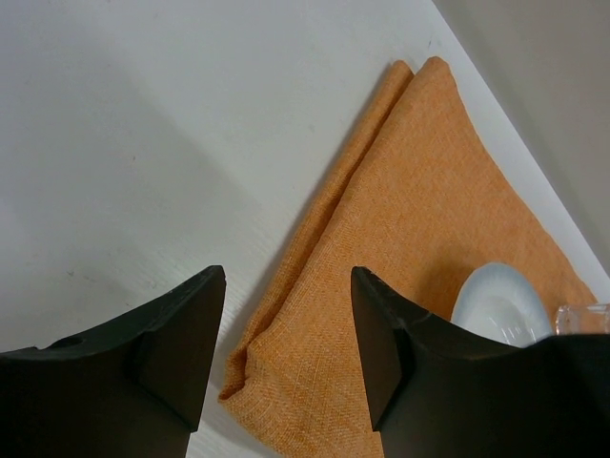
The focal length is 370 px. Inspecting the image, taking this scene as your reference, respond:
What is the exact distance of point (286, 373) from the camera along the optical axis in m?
0.218

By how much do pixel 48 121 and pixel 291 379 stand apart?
191 millimetres

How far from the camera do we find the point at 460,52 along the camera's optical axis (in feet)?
1.529

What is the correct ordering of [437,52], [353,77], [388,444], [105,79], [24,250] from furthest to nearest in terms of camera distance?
[437,52], [353,77], [105,79], [24,250], [388,444]

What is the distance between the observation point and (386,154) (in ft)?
0.972

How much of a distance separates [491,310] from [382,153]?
180 mm

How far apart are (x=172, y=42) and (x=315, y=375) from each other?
0.754ft

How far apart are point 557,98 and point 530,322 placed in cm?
31.6

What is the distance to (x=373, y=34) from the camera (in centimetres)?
36.4

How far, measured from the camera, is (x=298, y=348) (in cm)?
22.9

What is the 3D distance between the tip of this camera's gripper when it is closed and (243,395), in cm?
7.5

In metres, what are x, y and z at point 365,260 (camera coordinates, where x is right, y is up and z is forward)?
(0.044, -0.019, 0.281)

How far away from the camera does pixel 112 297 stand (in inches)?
7.47

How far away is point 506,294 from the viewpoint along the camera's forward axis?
346mm

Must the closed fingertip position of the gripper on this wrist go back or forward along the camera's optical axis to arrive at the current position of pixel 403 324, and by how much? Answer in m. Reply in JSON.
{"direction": "back", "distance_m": 0.062}

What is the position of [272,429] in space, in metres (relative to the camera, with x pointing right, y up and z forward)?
(-0.018, -0.101, 0.192)

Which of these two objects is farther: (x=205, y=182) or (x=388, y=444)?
(x=205, y=182)

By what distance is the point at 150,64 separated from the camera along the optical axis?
0.742ft

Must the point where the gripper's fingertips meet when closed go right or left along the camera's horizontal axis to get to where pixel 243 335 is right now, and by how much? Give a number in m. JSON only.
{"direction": "left", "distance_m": 0.031}

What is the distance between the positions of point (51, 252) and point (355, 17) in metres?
0.326

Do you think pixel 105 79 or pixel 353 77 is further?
pixel 353 77

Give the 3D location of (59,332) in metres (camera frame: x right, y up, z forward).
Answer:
(-0.117, -0.046, 0.174)

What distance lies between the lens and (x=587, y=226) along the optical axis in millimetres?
599

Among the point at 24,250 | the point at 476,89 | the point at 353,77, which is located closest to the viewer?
the point at 24,250

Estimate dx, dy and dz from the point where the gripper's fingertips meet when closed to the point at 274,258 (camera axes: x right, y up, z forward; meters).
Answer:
(-0.016, 0.000, 0.099)

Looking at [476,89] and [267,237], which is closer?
[267,237]

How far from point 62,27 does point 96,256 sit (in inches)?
5.02
